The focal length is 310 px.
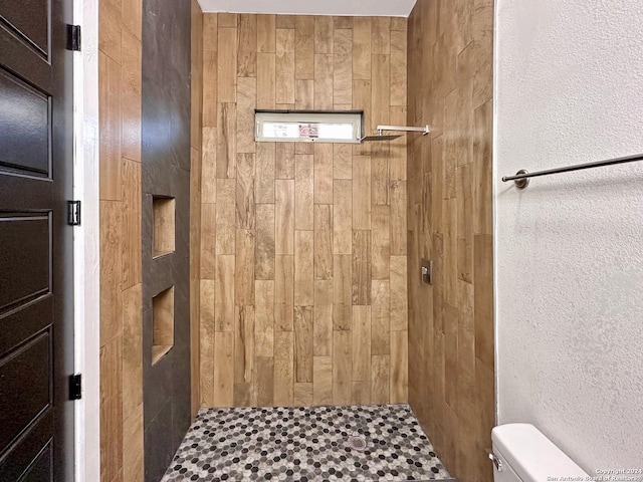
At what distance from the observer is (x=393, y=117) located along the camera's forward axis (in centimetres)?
223

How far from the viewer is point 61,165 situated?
995 millimetres

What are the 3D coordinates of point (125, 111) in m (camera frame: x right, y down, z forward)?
(-0.80, -0.52, 1.24)

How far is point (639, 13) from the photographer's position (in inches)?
26.9

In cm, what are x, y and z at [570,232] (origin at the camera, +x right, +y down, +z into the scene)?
(70, -2, 86)

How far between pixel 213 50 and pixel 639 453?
2749 mm

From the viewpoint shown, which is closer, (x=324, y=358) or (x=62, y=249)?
(x=62, y=249)

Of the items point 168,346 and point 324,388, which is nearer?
point 168,346

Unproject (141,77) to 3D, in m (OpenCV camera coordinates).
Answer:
(-0.79, -0.72, 1.34)

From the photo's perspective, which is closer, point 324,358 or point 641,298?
point 641,298

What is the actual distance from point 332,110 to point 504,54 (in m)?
1.24

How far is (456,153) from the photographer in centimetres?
151

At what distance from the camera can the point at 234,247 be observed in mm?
2180

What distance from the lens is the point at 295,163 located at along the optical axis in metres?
2.19

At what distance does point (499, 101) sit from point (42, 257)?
65.2 inches

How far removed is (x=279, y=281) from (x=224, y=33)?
70.5 inches

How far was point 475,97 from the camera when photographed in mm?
1338

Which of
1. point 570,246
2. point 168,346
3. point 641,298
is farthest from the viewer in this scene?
point 168,346

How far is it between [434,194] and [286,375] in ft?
5.22

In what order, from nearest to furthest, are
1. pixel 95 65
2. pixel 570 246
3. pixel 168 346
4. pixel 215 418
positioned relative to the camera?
1. pixel 570 246
2. pixel 95 65
3. pixel 168 346
4. pixel 215 418

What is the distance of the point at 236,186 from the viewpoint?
7.13 ft

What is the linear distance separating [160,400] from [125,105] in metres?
1.39

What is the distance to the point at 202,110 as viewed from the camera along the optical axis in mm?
2150
